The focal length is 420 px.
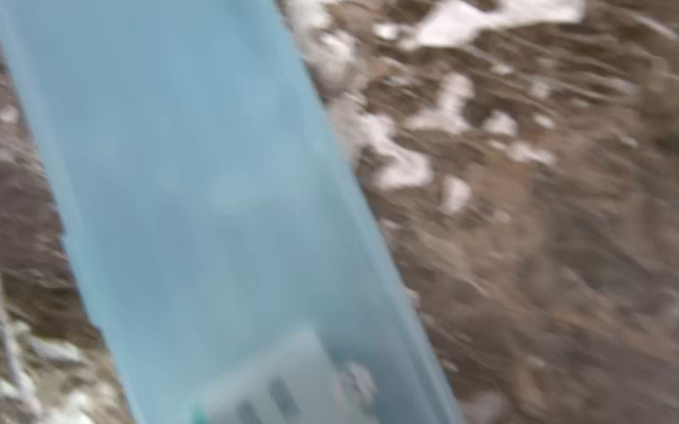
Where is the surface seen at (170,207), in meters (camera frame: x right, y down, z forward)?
(-0.050, -0.001, 0.131)

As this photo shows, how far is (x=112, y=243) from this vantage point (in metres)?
0.13

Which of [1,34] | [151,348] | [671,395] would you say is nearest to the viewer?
[671,395]

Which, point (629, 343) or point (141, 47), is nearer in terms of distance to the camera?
point (629, 343)

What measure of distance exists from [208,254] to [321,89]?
0.06 meters

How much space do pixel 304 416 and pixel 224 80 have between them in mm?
96

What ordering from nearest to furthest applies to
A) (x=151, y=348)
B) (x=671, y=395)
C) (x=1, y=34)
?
(x=671, y=395) → (x=151, y=348) → (x=1, y=34)

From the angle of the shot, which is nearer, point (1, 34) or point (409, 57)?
point (409, 57)

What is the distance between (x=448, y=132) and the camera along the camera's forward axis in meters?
0.12

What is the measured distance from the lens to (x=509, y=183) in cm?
11.3

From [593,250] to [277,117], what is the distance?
9.6cm

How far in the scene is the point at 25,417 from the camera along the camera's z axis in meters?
0.13

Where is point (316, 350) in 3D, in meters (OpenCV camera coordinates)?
(-0.006, 0.037, 0.116)

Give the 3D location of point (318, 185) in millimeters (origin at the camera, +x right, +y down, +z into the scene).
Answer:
(-6, -7, 123)

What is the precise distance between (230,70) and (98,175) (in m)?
0.05

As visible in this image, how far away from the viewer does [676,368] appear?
99 mm

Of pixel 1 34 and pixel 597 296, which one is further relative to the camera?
pixel 1 34

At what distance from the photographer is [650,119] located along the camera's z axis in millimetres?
109

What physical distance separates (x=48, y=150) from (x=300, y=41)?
87 mm

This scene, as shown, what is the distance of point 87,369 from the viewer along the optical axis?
0.13 m

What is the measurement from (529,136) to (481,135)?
1.3 centimetres

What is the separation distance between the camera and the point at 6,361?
0.13 metres

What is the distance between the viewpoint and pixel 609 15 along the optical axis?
0.12 metres
